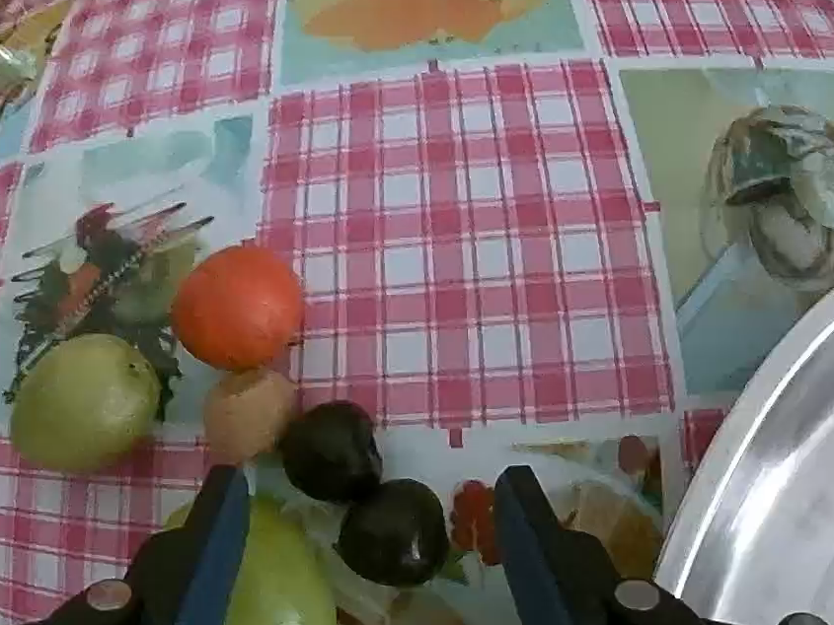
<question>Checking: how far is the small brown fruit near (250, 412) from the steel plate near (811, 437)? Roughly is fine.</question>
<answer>About 0.15 metres, straight-line.</answer>
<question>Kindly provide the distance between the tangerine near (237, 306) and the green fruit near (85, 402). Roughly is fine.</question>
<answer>About 0.05 metres, straight-line.</answer>
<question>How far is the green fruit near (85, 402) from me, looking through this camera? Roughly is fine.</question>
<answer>Somewhere near 0.15 metres.</answer>
